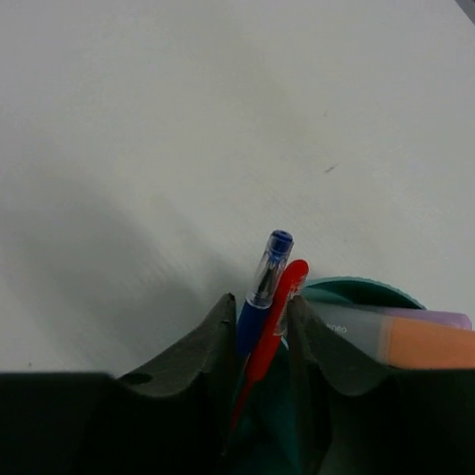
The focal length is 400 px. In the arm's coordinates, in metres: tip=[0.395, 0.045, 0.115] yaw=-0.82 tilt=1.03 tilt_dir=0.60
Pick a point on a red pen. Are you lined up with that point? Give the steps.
Red pen: pixel (295, 274)
Spot straight below the gripper: (256, 304)
Gap right in the image ≈ 0.015 m
Gap up in the image ≈ 0.012 m
Image right, in the arm's axes = (cos(yaw), sin(yaw)) = (cos(-0.82), sin(-0.82)) = (0.682, -0.731)
Image up, in the arm's axes = (-sin(yaw), cos(yaw)) = (0.731, 0.682)
Move = gap right * image right + gap up * image up = 0.015 * (0.682, -0.731) + 0.012 * (0.731, 0.682) = (0.019, -0.003) m
New position = tip + move = (0.395, 0.045) + (0.019, -0.003) = (0.414, 0.042) m
Length of the move = sqrt(0.019^2 + (-0.003)^2) = 0.019 m
Lined up (within 0.02 m)? 0.019 < 0.02, so yes
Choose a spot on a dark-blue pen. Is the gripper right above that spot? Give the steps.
Dark-blue pen: pixel (275, 259)
Spot straight below the gripper: (256, 304)
Gap right in the image ≈ 0.004 m
Gap up in the image ≈ 0.016 m
Image right, in the arm's axes = (cos(yaw), sin(yaw)) = (cos(-0.82), sin(-0.82)) = (0.682, -0.731)
Image up, in the arm's axes = (-sin(yaw), cos(yaw)) = (0.731, 0.682)
Move = gap right * image right + gap up * image up = 0.004 * (0.682, -0.731) + 0.016 * (0.731, 0.682) = (0.014, 0.008) m
New position = tip + move = (0.395, 0.045) + (0.014, 0.008) = (0.409, 0.053) m
Length of the move = sqrt(0.014^2 + 0.008^2) = 0.016 m
Lined up (within 0.02 m)? 0.016 < 0.02, so yes
